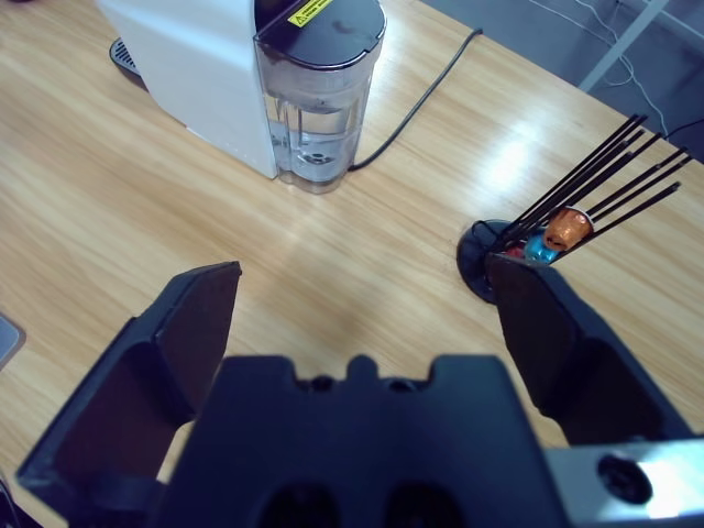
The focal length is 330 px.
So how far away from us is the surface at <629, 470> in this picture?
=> 0.047 metres.
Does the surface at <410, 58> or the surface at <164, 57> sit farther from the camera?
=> The surface at <410, 58> is the farther one.
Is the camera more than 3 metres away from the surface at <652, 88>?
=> No
